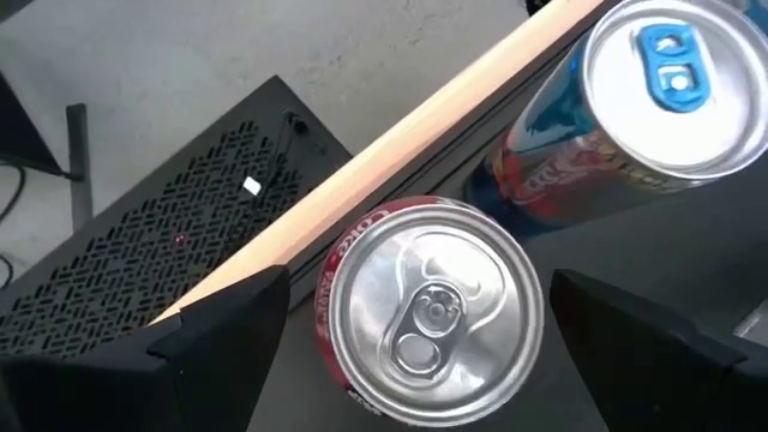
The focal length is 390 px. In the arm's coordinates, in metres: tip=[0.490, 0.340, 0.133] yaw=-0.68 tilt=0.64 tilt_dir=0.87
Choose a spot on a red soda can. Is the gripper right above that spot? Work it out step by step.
Red soda can: pixel (427, 315)
Going straight down, the gripper lands at: (424, 287)
Gap right in the picture: about 0.000 m
Gap up in the picture: about -0.008 m
Picture right, in the arm's axes = (cos(yaw), sin(yaw)) = (cos(-0.68), sin(-0.68)) = (0.778, -0.629)
Picture up, in the arm's axes = (-sin(yaw), cos(yaw)) = (0.629, 0.778)
Move = gap right * picture right + gap up * picture up = 0.000 * (0.778, -0.629) + (-0.008) * (0.629, 0.778) = (-0.005, -0.006) m
Target = tip + move = (0.490, 0.340) + (-0.005, -0.006) = (0.485, 0.334) m
Distance to move = sqrt((-0.005)^2 + (-0.006)^2) = 0.008 m
Lined up (within 0.02 m)? 0.008 < 0.02, so yes
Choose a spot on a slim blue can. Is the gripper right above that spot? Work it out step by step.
Slim blue can: pixel (660, 97)
Going straight down, the gripper lands at: (424, 287)
Gap right in the picture: about 0.059 m
Gap up in the picture: about 0.045 m
Picture right, in the arm's axes = (cos(yaw), sin(yaw)) = (cos(-0.68), sin(-0.68)) = (0.778, -0.629)
Picture up, in the arm's axes = (-sin(yaw), cos(yaw)) = (0.629, 0.778)
Move = gap right * picture right + gap up * picture up = 0.059 * (0.778, -0.629) + 0.045 * (0.629, 0.778) = (0.074, -0.002) m
Target = tip + move = (0.490, 0.340) + (0.074, -0.002) = (0.564, 0.338) m
Distance to move = sqrt(0.074^2 + (-0.002)^2) = 0.074 m
Lined up (within 0.02 m)? 0.074 >= 0.02, so no
